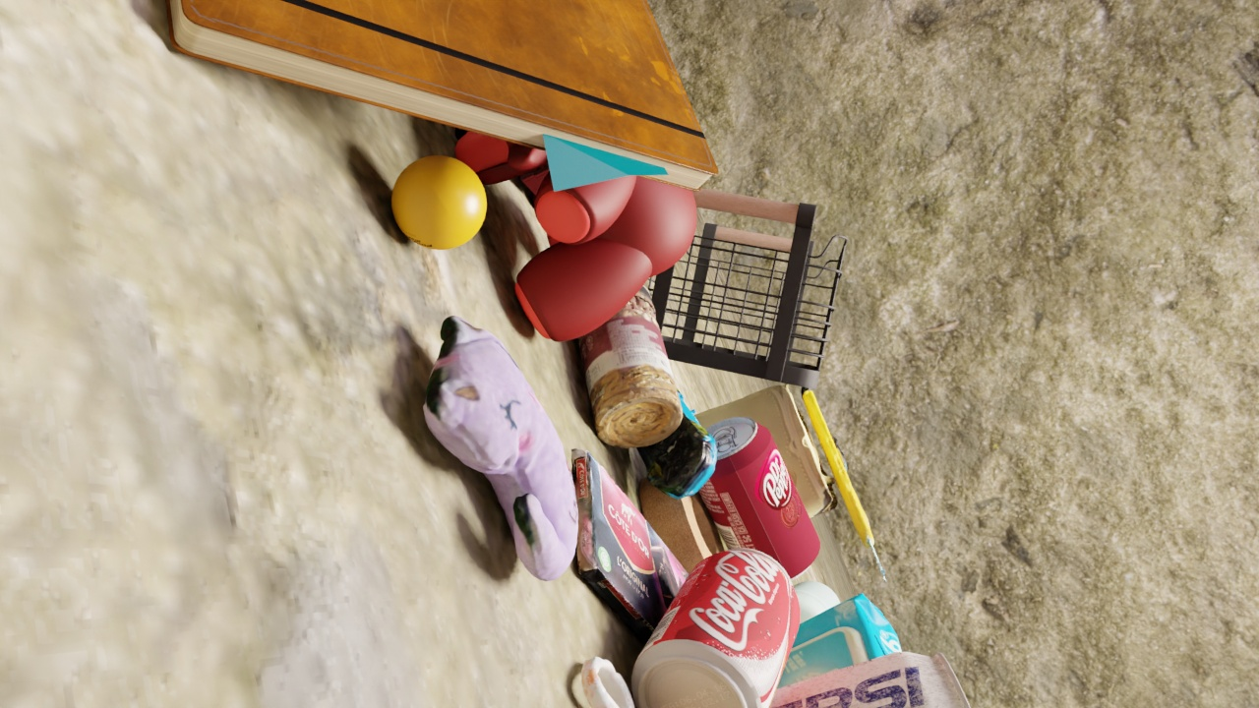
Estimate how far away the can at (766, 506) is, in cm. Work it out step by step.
Edge pixels: (713, 424), (791, 576)
Real span across the view ≈ 12.2 cm
Apparent span = √((791 − 713)² + (576 − 424)²) = 171 px
Focal length ≈ 900 px
Distance from the camera = focal length × real span ÷ apparent span = 900 × 12.2 ÷ 171 = 64.2 cm
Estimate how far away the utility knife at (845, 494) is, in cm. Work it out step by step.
Edge pixels: (804, 388), (884, 579)
Real span across the view ≈ 16.6 cm
Apparent span = √((884 − 804)² + (579 − 388)²) = 207 px
Distance from the camera = focal length × real span ÷ apparent span = 900 × 16.6 ÷ 207 = 72.2 cm
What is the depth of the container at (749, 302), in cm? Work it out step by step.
Edge pixels: (653, 278), (832, 316)
Real span across the view ≈ 15.6 cm
Apparent span = √((832 − 653)² + (316 − 278)²) = 183 px
Distance from the camera = focal length × real span ÷ apparent span = 900 × 15.6 ÷ 183 = 76.7 cm
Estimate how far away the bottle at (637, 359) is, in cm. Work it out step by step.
Edge pixels: (631, 298), (661, 441)
Real span across the view ≈ 9.5 cm
Apparent span = √((661 − 631)² + (441 − 298)²) = 146 px
Distance from the camera = focal length × real span ÷ apparent span = 900 × 9.5 ÷ 146 = 58.6 cm
